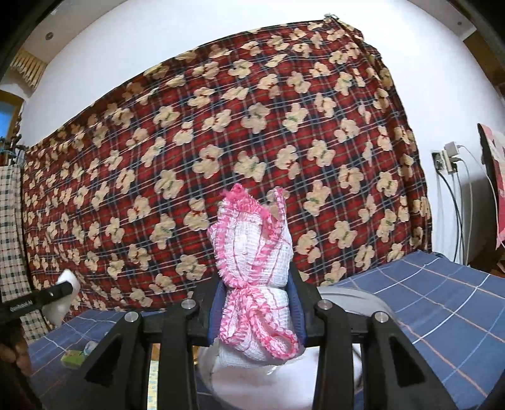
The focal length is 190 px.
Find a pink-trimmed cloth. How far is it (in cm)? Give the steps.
Location: (251, 241)
Endpoints: (221, 277), (288, 271)
Span in the image = sqrt((288 - 221)^2 + (277 - 271)^2) = 67 px
True span: about 3.6 cm
Depth = focal length * true span / span in the image = 190 * 3.6 / 67 = 10.2 cm
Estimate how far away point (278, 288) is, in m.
0.098
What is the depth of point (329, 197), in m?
0.454
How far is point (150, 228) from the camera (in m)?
0.432
